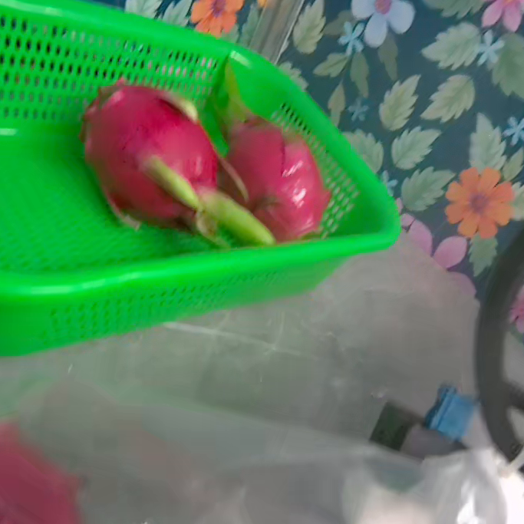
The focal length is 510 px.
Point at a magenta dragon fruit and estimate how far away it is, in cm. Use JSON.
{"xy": [146, 144], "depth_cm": 36.9}
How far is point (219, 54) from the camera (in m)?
0.50
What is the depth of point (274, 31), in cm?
71.6
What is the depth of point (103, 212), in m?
0.42
